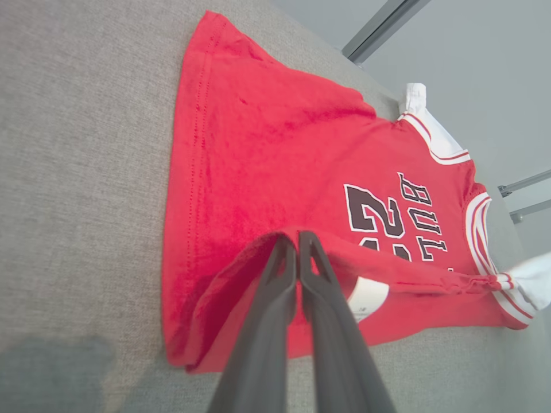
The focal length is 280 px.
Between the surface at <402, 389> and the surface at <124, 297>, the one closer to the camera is the surface at <124, 297>.
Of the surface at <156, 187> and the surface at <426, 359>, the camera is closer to the surface at <156, 187>.
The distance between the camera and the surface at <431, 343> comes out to 242 millimetres.
